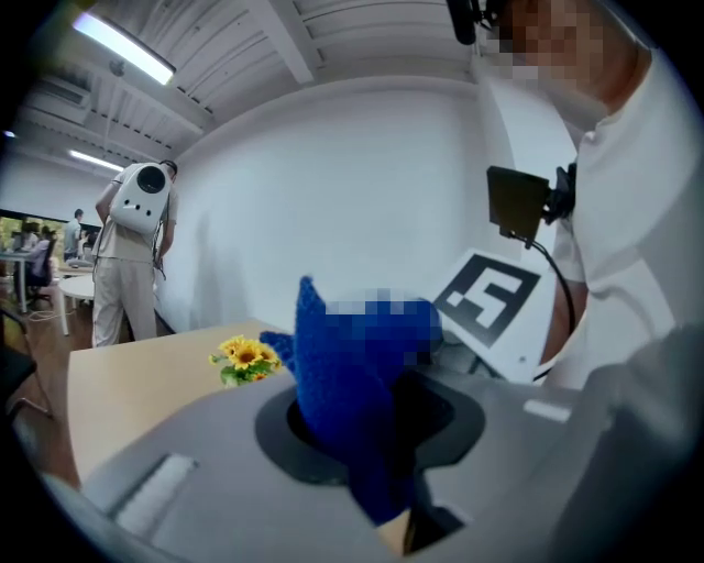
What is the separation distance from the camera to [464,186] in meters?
0.689

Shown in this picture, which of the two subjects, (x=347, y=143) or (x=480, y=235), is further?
(x=347, y=143)

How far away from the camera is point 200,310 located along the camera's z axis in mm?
1133

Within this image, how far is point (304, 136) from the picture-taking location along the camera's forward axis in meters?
0.899

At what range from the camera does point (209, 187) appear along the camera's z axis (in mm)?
1133

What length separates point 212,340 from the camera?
1.814 ft

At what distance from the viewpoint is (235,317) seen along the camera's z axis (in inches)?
40.39

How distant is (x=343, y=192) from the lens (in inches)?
33.05

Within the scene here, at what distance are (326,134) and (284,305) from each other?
3.638 ft

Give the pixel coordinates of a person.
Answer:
(133,252)

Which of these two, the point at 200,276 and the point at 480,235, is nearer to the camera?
the point at 480,235

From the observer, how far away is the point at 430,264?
0.748 metres

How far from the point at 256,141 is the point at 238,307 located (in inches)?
52.17

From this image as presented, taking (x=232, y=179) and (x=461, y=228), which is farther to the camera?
(x=232, y=179)

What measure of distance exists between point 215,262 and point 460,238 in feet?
5.412

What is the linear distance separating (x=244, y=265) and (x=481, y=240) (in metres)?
1.396

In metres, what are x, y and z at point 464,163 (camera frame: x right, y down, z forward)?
(0.583, -0.611, 0.680)

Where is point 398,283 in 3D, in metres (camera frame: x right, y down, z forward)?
(0.213, 0.024, 0.785)
